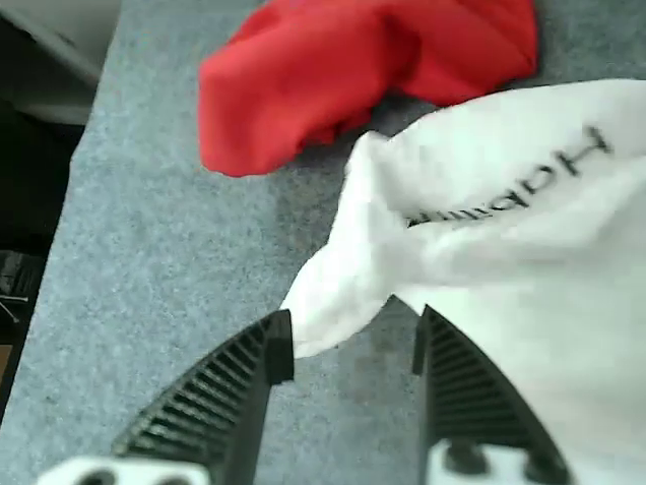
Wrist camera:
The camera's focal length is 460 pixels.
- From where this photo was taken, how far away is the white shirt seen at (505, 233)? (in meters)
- approx. 0.205 m
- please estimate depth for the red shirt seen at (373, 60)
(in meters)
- approx. 0.226 m
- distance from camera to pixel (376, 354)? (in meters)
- approx. 0.263 m
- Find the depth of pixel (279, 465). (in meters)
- approx. 0.276 m
